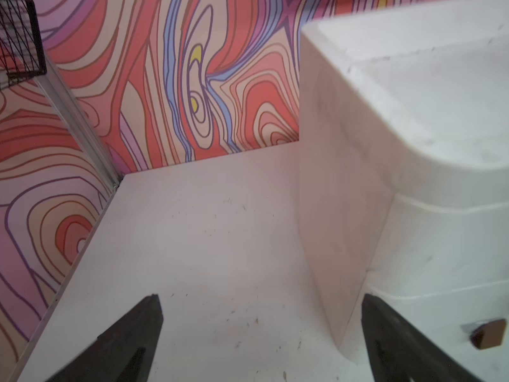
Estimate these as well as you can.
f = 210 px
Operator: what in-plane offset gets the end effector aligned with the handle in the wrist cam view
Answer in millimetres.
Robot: Jog 218 millimeters right and 119 millimeters down.
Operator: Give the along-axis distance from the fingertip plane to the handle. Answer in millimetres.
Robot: That'd be 60 millimeters.
